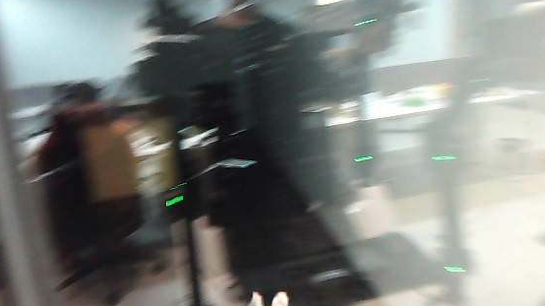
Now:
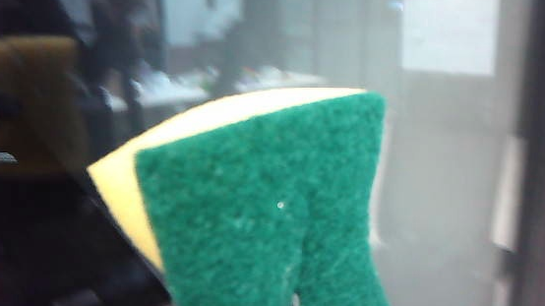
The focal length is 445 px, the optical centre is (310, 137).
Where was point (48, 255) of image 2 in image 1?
[302, 240]
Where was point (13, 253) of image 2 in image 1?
[278, 235]
